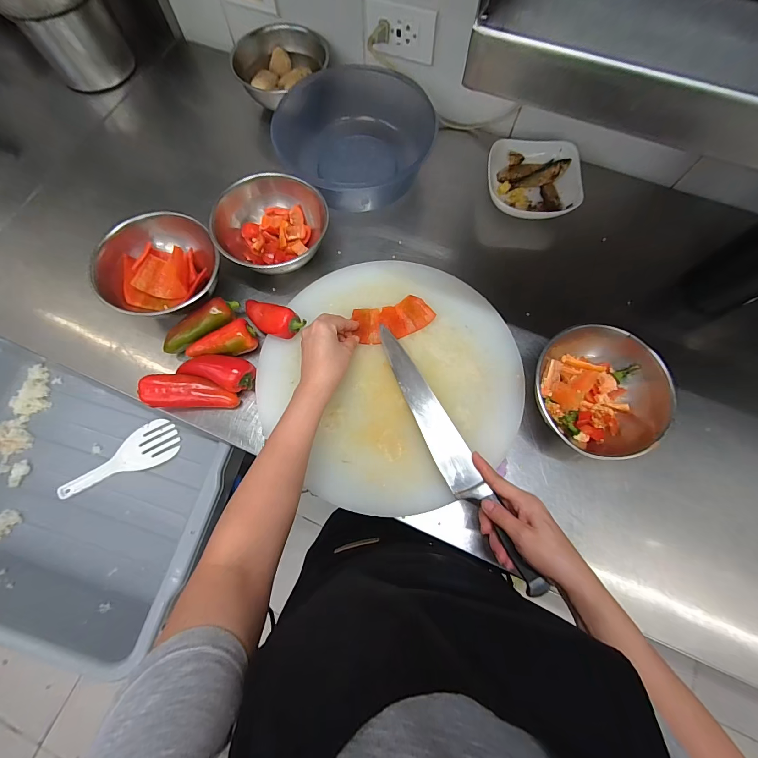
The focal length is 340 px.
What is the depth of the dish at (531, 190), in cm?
57.0
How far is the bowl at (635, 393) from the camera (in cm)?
44.5
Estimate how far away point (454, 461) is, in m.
0.414
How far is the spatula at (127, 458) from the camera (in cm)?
70.7
